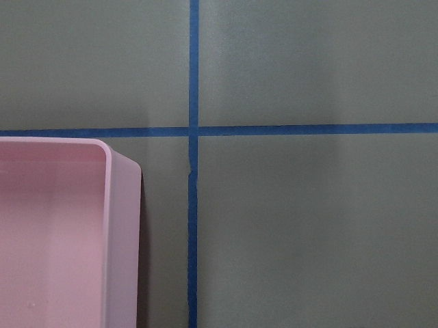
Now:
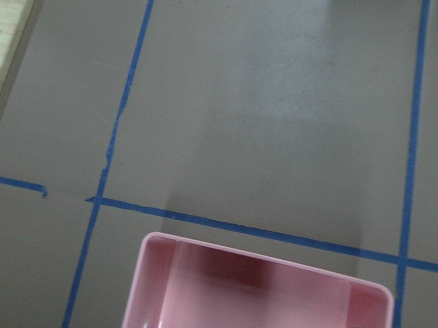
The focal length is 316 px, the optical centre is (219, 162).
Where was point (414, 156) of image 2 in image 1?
[195, 13]
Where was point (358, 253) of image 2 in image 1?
[148, 133]
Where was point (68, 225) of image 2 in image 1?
out of view
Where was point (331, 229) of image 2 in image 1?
[116, 113]
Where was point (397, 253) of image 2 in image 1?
[187, 124]
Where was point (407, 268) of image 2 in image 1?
[199, 137]
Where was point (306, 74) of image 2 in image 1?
out of view
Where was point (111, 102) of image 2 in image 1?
out of view
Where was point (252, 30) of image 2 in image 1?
out of view
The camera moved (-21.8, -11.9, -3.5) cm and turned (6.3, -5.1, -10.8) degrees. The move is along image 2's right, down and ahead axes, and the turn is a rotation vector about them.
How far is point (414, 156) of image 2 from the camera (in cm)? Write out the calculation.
Same point in image 1: (195, 13)
Lens distortion: small
Without the rotation = (195, 13) rotated by (-6.3, 5.1, 10.8) degrees = (247, 54)
Disparity in x = 247 - 414 = -167 px
Pixels from centre = 247 - 219 = 28 px
Depth = (focal length · move right - pixels from centre · move ahead) / disparity = (316 · (-21.8) - 28 · (-3.5)) / (-167) = (-6888.8 - (-98)) / (-167) = -6790.8 / (-167) = 40.7 cm
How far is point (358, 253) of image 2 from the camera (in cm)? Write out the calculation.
Same point in image 1: (148, 133)
Lens distortion: small
Without the rotation = (148, 133) rotated by (-6.3, 5.1, 10.8) degrees = (181, 158)
Disparity in x = 181 - 358 = -177 px
Pixels from centre = 181 - 219 = -38 px
Depth = (focal length · move right - pixels from centre · move ahead) / disparity = (316 · (-21.8) - (-38) · (-3.5)) / (-177) = (-6888.8 - 133) / (-177) = -7021.8 / (-177) = 39.7 cm
